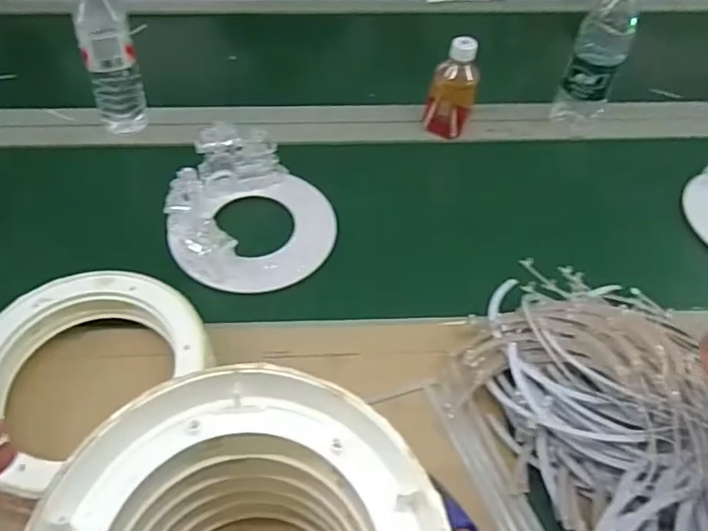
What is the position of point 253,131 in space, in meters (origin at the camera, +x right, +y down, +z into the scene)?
(-0.124, -0.165, 0.701)

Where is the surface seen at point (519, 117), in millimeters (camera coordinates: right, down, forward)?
(243, -221, 876)

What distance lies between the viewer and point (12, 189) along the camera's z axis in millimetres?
710

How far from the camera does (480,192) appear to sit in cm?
85.7

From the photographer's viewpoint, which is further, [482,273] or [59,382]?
[482,273]

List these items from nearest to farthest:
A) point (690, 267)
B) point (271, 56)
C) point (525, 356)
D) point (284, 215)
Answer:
point (525, 356), point (284, 215), point (690, 267), point (271, 56)

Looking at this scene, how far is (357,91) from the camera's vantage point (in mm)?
1277

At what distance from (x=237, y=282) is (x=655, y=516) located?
0.428 metres

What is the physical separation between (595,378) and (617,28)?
47.4 cm

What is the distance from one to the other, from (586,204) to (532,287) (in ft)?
1.011

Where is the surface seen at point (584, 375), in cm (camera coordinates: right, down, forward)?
(19.6, 9.3, 52.8)

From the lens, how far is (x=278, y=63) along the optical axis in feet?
3.872

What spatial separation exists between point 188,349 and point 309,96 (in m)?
0.854

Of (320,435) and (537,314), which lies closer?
(320,435)

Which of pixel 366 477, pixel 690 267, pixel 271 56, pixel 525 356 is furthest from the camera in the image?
pixel 271 56

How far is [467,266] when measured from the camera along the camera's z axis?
868 millimetres

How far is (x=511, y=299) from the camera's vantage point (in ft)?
2.023

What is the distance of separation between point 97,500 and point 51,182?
54.3 centimetres

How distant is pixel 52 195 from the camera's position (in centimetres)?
75.0

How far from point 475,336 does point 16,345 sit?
42.9 cm

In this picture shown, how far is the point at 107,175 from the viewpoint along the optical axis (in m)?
0.793

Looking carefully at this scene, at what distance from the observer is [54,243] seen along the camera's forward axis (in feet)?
2.506

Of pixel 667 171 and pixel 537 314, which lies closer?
pixel 537 314
